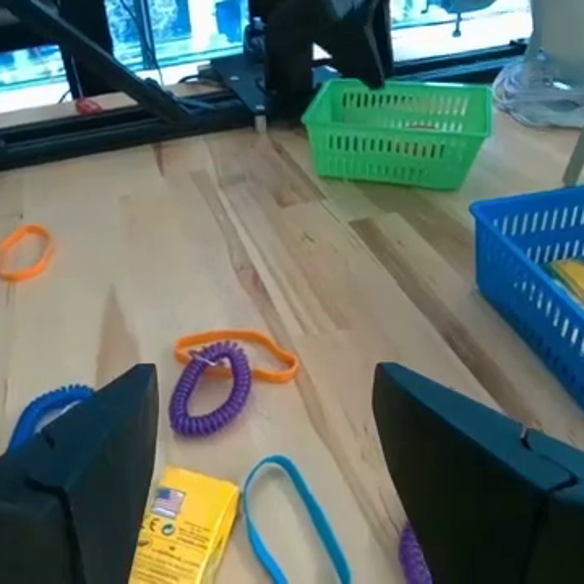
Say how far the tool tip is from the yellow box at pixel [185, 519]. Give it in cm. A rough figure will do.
15cm
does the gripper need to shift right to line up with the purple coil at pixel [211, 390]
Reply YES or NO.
NO
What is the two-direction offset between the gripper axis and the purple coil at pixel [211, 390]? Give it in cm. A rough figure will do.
left: 2cm, down: 10cm
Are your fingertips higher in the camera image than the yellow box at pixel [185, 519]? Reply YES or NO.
YES
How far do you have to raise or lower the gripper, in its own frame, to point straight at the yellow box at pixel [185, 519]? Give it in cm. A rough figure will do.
down: 12cm
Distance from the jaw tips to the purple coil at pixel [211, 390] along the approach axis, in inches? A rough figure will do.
7in
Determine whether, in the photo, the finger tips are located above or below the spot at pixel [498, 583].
above
